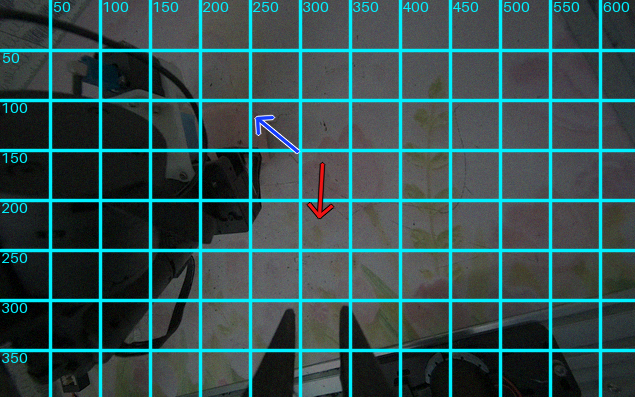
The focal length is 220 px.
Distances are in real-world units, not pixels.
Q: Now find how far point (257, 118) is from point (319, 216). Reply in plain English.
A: My estimate is 14.4 cm.
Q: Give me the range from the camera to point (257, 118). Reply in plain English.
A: Approximately 28.9 cm.
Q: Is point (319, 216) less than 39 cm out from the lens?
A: Yep.
